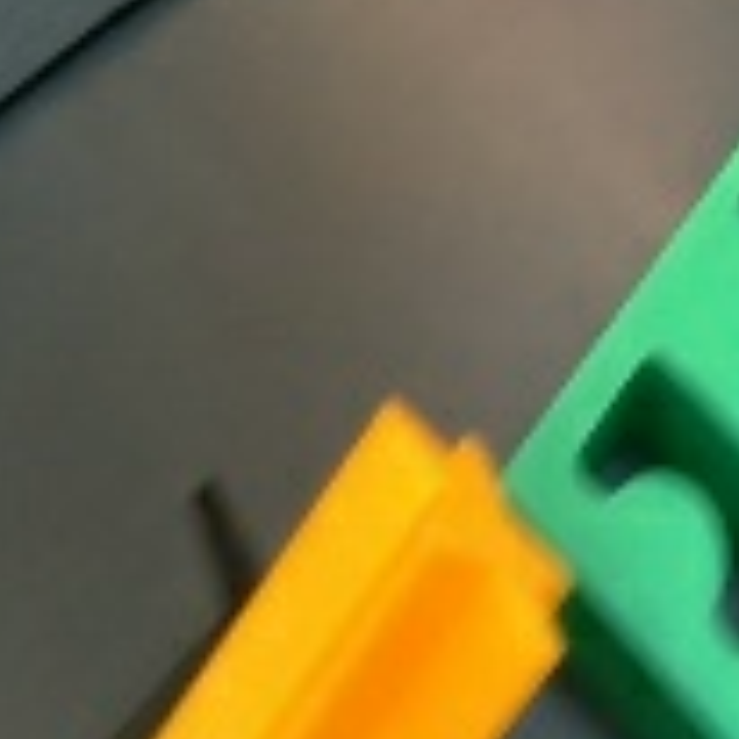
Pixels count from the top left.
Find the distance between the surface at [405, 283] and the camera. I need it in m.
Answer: 0.389
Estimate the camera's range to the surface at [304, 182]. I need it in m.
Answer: 0.404
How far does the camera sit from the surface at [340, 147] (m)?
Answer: 0.409
